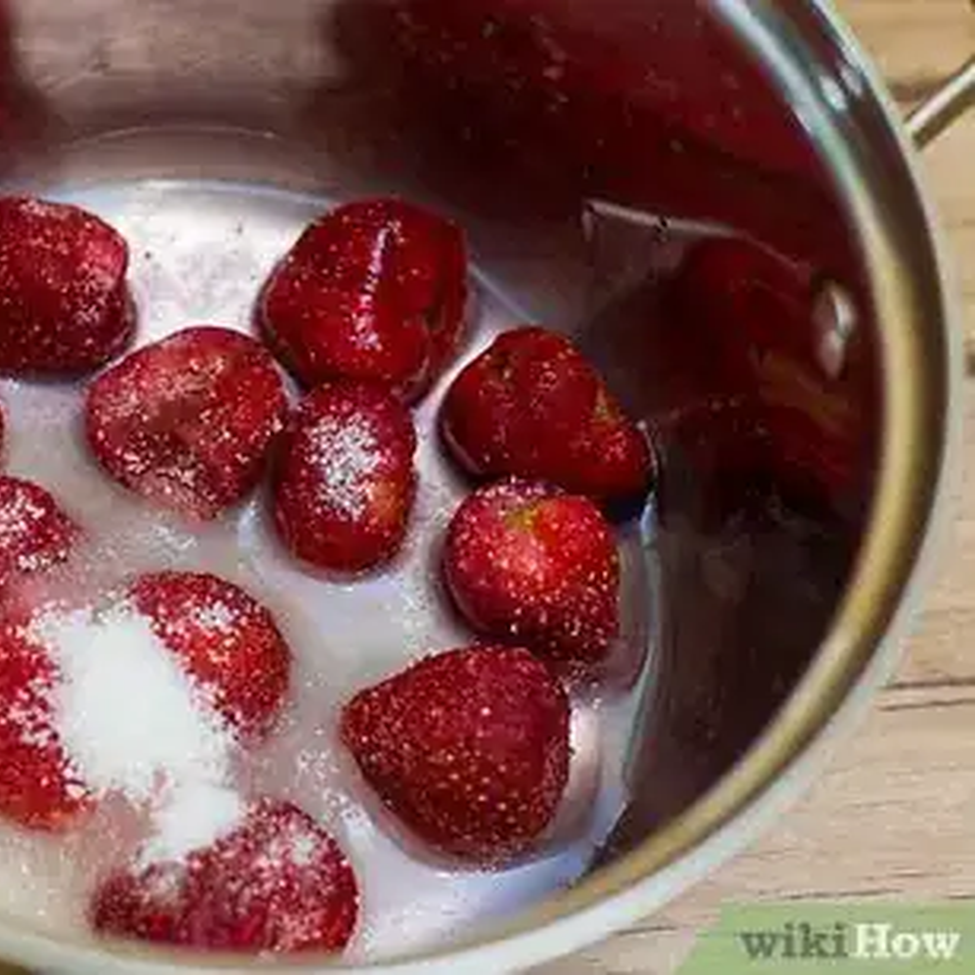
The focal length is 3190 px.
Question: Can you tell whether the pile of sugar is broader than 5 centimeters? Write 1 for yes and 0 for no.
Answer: 0

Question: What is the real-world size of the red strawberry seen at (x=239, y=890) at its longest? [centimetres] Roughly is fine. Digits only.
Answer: 4

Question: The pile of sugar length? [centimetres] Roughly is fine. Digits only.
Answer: 5

